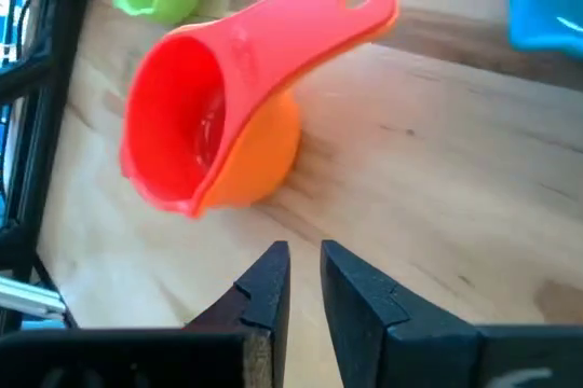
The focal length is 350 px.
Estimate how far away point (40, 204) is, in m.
0.41
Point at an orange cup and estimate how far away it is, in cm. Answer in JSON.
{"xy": [267, 162], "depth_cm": 15.9}
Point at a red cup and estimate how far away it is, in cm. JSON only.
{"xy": [192, 119], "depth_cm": 19.6}
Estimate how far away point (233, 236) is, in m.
0.21
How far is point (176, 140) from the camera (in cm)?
19.5
